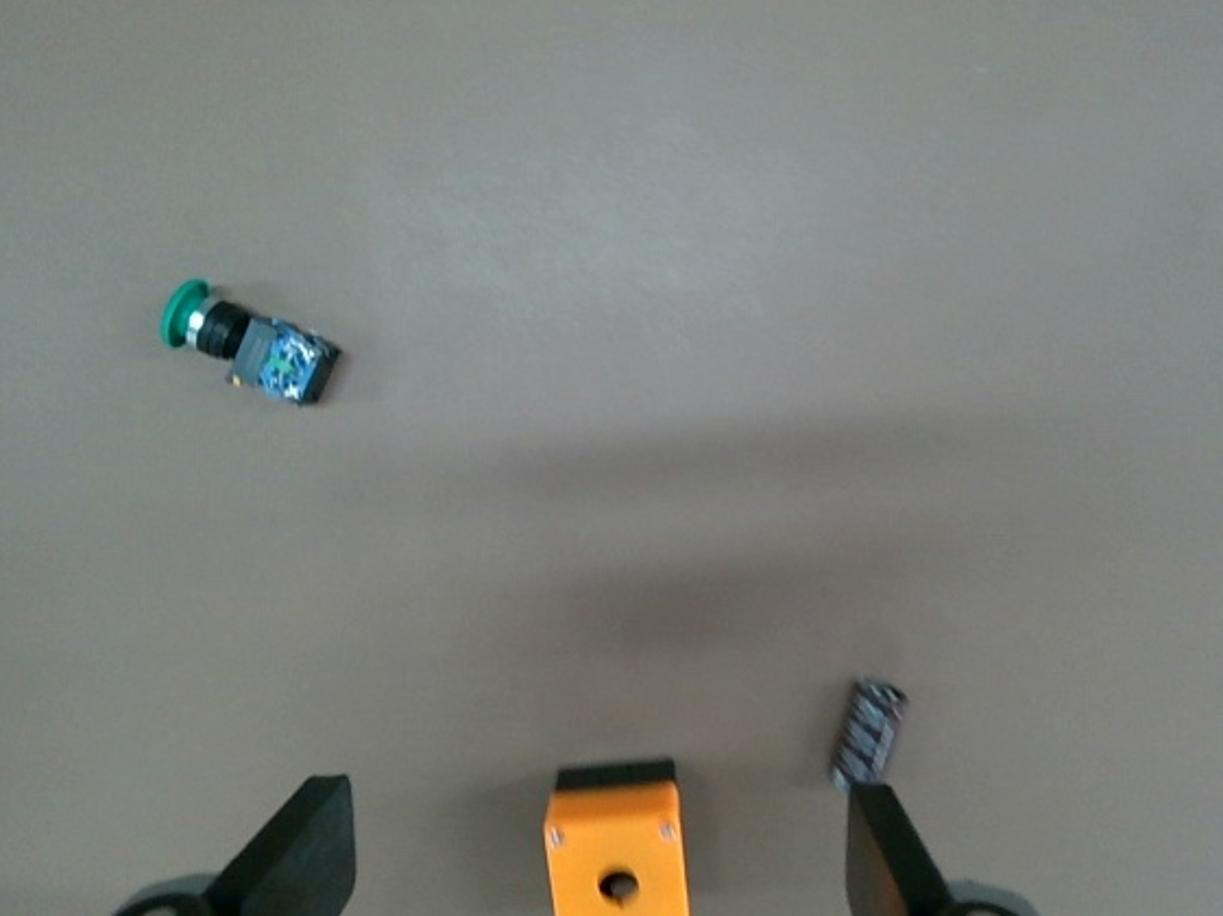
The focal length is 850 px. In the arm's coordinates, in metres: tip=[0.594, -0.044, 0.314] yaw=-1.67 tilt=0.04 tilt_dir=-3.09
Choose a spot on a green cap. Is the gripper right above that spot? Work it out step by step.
Green cap: at (190, 295)
Where the gripper would land: (635, 516)
Error right in the image ≈ -0.221 m
Error up in the image ≈ 0.121 m
Image right, in the arm's axes = (cos(yaw), sin(yaw)) = (cos(-1.67), sin(-1.67)) = (-0.099, -0.995)
Image up, in the arm's axes = (-sin(yaw), cos(yaw)) = (0.995, -0.099)
Move = error right × image right + error up × image up = -0.221 × (-0.099, -0.995) + 0.121 × (0.995, -0.099) = (0.142, 0.208) m
Target = tip + move = (0.594, -0.044) + (0.142, 0.208) = (0.736, 0.164) m
Length of the move = √(0.142² + 0.208²) = 0.252 m
Lined up (within 0.02 m)? 0.252 ≥ 0.02, so no
